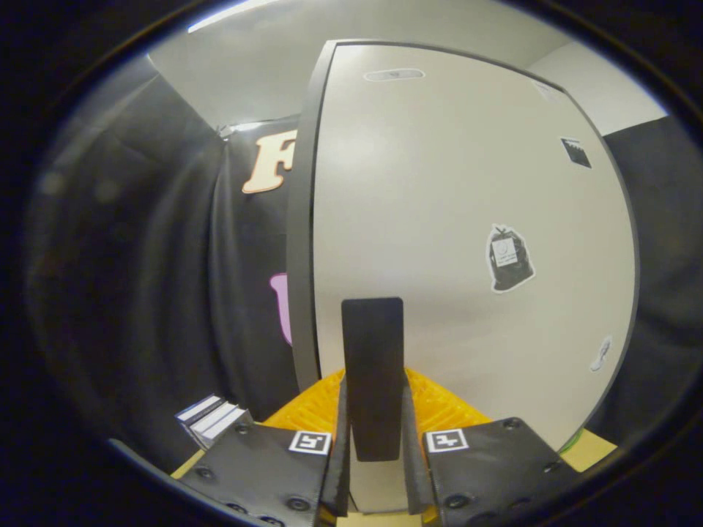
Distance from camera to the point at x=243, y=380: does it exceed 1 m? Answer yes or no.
no
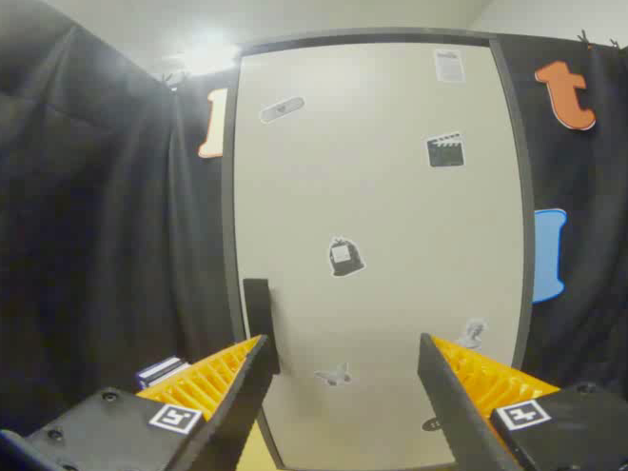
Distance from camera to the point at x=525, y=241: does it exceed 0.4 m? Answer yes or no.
no
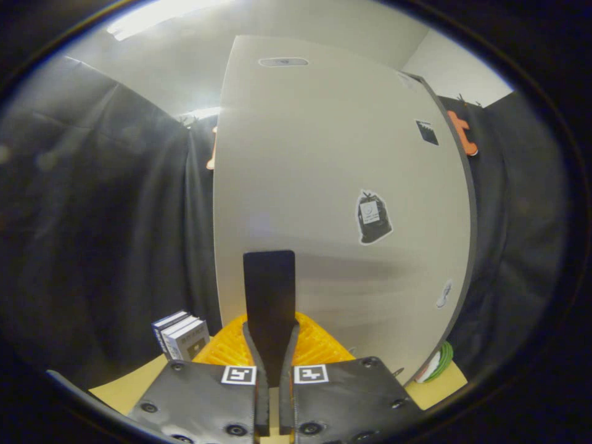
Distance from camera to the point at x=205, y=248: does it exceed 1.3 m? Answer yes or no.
no
